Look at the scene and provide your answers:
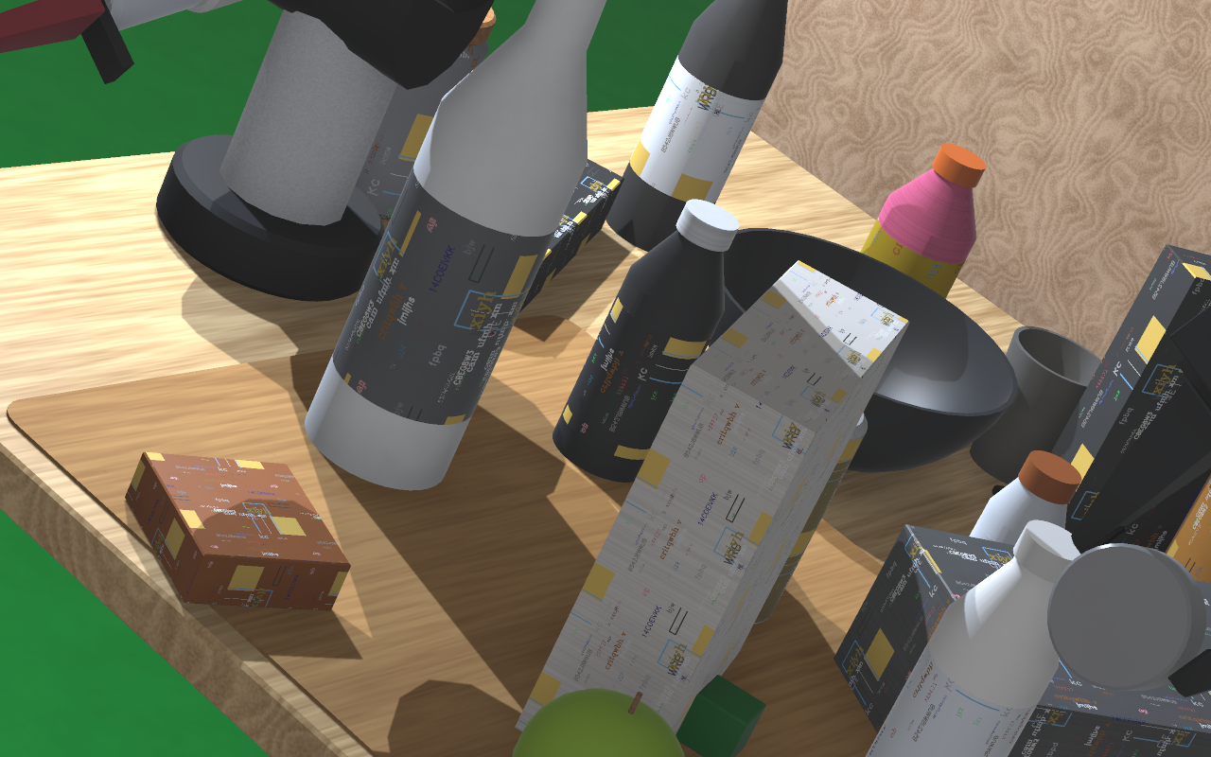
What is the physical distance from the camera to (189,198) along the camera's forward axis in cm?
167.0

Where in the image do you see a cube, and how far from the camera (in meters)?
(720, 719), 1.438 meters

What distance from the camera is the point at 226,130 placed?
3694 mm

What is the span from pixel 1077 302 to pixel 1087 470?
290 mm

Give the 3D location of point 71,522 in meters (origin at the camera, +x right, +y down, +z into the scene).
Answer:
(-0.242, 0.065, 1.413)

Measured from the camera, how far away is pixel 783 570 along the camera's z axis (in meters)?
1.555

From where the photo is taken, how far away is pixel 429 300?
4.918ft

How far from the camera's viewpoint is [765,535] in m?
1.343

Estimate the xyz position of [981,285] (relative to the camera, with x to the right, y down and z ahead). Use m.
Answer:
(0.254, -0.063, 2.107)

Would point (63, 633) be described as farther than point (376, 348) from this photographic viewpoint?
Yes

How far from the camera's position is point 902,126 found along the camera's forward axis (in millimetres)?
2128

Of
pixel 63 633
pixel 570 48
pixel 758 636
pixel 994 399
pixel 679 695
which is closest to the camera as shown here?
pixel 679 695

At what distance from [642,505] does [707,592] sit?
0.154ft

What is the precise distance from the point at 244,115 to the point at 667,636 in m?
0.464

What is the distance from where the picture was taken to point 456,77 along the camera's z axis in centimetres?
177.7

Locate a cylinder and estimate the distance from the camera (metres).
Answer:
(1126, 617), 1.111 metres

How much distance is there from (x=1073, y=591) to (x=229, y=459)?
0.476 meters

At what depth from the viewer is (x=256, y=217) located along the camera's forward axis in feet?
5.476

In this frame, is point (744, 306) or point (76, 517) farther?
point (744, 306)
